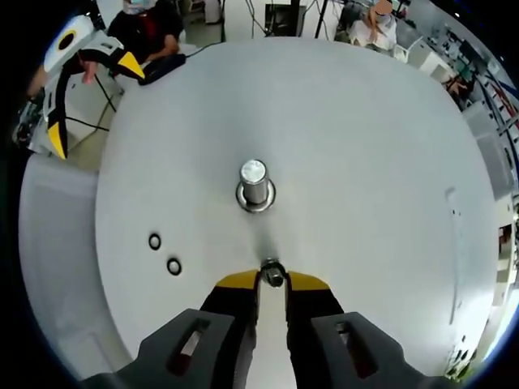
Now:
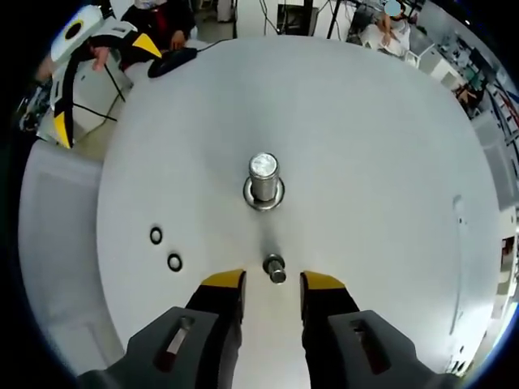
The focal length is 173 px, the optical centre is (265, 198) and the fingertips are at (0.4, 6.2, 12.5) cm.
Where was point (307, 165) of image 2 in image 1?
[297, 166]
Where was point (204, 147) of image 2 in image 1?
[196, 154]
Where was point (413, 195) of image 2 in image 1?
[405, 190]
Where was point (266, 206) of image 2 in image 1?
[259, 208]
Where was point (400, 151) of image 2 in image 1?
[390, 147]
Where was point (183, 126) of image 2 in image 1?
[175, 134]
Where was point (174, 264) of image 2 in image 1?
[174, 268]
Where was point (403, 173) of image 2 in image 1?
[393, 168]
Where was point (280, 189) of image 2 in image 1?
[271, 191]
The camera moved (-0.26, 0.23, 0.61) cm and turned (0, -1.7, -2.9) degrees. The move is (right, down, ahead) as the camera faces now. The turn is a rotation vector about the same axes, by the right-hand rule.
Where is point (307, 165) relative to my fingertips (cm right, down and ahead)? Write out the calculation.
Match in image 1: (297, 166)
Lens distortion: small
Without the rotation = (297, 166) rotated by (0, 1.7, 2.9) degrees = (304, 168)
Shift in x = 304 - 307 = -3 px, too small to triangulate
Depth: about 17.5 cm
Right of the camera: about 4.4 cm
Down from the camera: about -3.4 cm
Offset = (right, down, depth) - fingertips = (4.4, -3.4, 17.5) - (0.4, 6.2, 12.5) = (4.0, -9.6, 5.0) cm
Would the fingertips close on that exact spot? no
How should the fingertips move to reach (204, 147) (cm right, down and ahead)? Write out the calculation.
Match in image 1: (196, 154)
Lens distortion: small
Without the rotation = (196, 154) rotated by (0, 1.7, 2.9) degrees = (204, 151)
Shift in y = 151 - 147 = 4 px, too small to triangulate
Depth: about 18.2 cm
Right of the camera: about -6.9 cm
Down from the camera: about -5.7 cm
Offset = (right, down, depth) - fingertips = (-6.9, -5.7, 18.2) - (0.4, 6.2, 12.5) = (-7.3, -11.9, 5.7) cm
Would the fingertips close on that exact spot? no
